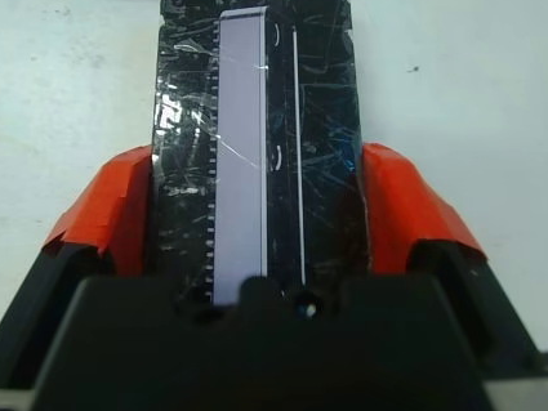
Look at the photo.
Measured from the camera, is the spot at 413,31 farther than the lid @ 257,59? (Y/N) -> Y.
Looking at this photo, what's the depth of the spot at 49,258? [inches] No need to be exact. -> 3
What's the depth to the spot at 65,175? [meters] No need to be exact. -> 0.12
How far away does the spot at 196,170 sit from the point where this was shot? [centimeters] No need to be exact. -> 10
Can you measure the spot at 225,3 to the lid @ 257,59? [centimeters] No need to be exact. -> 2
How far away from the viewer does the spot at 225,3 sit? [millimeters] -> 115
